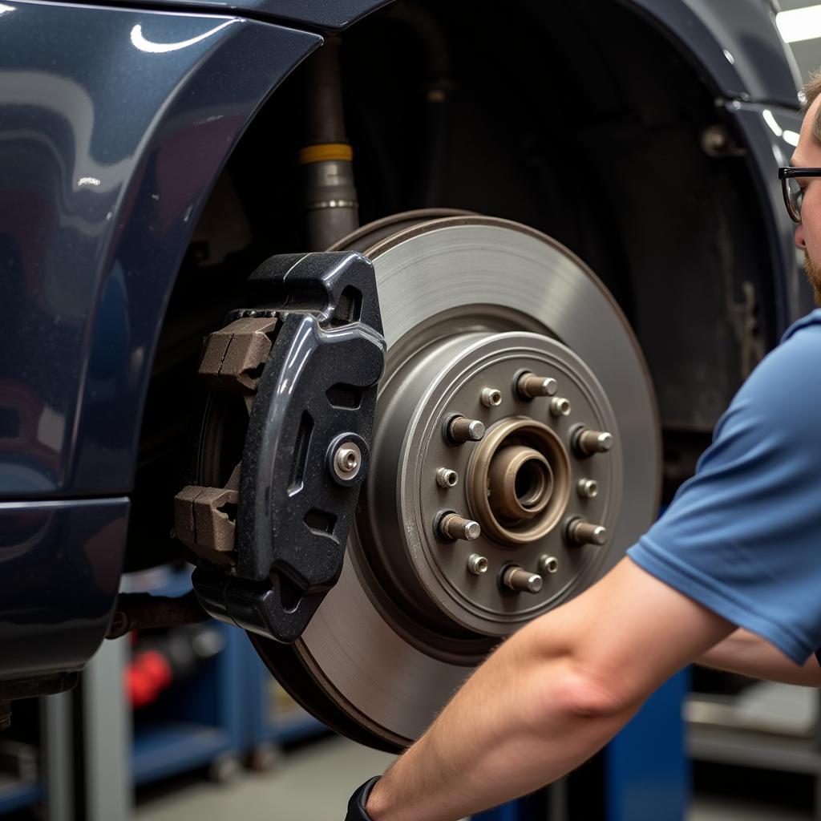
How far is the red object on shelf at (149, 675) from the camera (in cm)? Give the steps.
Edge pixels: (144, 650), (144, 707)
Real size: about 14.9 cm
Apparent size = 707 - 650 = 57 px
Focal length: about 1000 px
Distance from the camera = focal length * real size / apparent size = 1000 * 14.9 / 57 = 261.4 cm
